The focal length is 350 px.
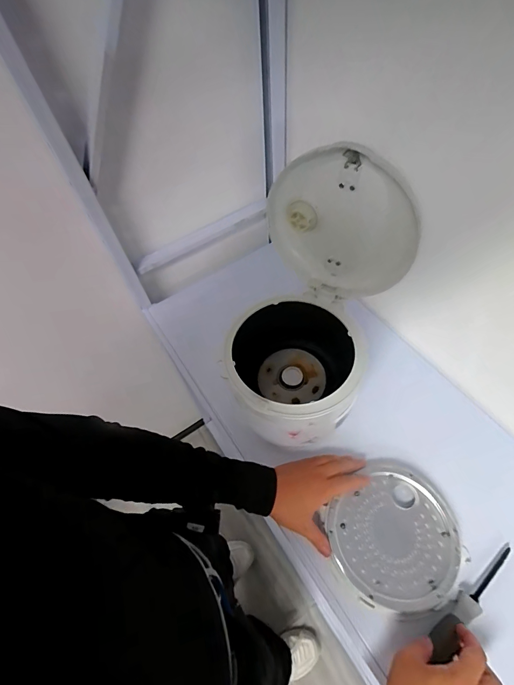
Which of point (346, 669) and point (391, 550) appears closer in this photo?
point (391, 550)

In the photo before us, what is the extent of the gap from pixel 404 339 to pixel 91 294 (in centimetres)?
70.7

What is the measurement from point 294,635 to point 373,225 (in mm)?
1388

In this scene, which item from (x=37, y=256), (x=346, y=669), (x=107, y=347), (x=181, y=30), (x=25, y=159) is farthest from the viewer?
(x=346, y=669)

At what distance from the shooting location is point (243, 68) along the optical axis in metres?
0.68

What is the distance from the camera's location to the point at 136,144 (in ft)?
2.33

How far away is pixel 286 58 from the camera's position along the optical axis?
0.58 m

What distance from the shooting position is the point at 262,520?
1400 millimetres

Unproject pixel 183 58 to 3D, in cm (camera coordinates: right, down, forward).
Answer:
(-11.5, -44.3, 54.1)

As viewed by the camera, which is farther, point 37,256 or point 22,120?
point 37,256

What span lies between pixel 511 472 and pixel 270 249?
26.52 inches

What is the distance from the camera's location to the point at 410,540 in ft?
1.70

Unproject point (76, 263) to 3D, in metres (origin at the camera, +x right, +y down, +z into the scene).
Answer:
(-0.394, -0.174, 0.758)

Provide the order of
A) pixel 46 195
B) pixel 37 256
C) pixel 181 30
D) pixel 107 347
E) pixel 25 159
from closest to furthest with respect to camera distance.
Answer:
pixel 181 30 < pixel 25 159 < pixel 46 195 < pixel 37 256 < pixel 107 347

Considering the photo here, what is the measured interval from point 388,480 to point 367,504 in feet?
0.17

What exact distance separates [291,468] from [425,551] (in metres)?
0.22

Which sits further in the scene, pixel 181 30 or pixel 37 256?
pixel 37 256

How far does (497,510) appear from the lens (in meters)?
0.61

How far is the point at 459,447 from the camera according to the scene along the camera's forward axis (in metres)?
0.67

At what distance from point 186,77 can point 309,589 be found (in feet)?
5.06

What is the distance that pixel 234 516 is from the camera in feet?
4.70

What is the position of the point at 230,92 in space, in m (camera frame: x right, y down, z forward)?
(-0.053, -0.506, 0.703)

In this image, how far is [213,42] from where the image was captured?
56.6cm
